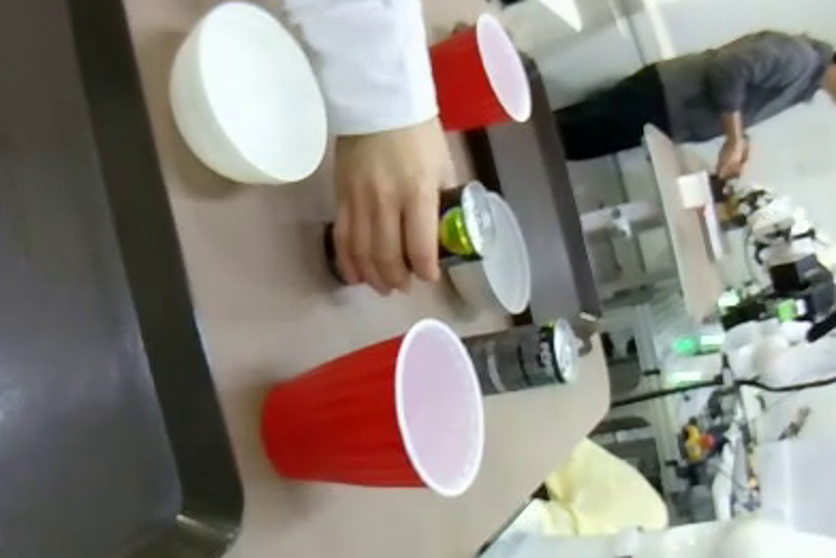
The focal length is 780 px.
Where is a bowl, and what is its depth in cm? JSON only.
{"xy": [249, 105], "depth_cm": 41.6}
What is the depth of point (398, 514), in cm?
56.5
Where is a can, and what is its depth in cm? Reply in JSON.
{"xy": [529, 355], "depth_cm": 58.7}
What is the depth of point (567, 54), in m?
3.99
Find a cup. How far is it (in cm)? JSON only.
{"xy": [385, 415], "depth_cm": 39.0}
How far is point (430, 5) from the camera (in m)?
0.79
